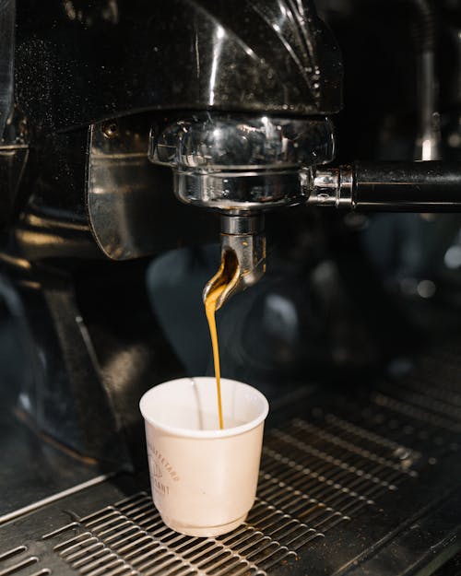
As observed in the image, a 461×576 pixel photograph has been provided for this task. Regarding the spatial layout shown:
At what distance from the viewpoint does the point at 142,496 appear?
1.87 feet

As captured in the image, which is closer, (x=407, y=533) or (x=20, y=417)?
(x=407, y=533)

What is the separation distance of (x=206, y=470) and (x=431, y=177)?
0.25 m

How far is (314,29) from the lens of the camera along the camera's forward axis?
436 mm

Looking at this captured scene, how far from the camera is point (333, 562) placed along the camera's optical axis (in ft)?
1.57

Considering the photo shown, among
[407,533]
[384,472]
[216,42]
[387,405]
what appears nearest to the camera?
[216,42]

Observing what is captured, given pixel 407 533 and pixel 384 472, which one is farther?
pixel 384 472

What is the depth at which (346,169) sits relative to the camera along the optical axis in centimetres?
50

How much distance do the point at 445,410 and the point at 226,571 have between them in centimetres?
35

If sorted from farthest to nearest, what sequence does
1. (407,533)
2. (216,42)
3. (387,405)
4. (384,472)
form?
(387,405) → (384,472) → (407,533) → (216,42)

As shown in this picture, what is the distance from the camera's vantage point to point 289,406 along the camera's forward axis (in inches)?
29.0

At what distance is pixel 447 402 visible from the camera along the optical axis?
747 millimetres

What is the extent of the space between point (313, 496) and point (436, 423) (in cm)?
19

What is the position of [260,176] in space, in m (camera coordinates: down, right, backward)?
(-0.07, 0.02, -0.44)

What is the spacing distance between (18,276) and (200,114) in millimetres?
298

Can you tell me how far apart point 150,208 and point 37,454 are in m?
0.26

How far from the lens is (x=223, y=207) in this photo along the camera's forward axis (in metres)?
0.45

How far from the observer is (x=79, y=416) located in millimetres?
630

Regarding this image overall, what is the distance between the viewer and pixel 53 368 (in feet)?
2.14

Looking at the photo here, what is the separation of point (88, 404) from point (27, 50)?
0.30 metres

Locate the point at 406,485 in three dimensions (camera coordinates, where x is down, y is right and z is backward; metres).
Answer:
(0.16, 0.15, -0.59)

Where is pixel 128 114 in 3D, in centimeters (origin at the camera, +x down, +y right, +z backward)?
(-12, -7, -47)
